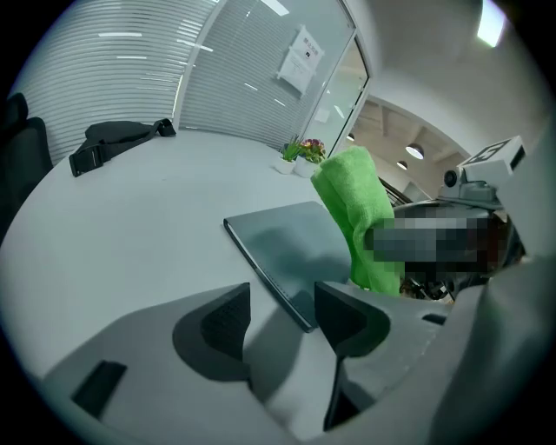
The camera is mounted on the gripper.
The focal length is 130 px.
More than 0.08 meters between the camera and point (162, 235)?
yes

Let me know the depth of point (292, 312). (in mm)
99 millimeters

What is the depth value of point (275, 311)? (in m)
0.100 meters

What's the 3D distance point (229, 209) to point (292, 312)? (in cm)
15.4 centimeters

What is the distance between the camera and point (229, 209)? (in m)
0.185 meters

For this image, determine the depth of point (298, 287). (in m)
0.115 meters

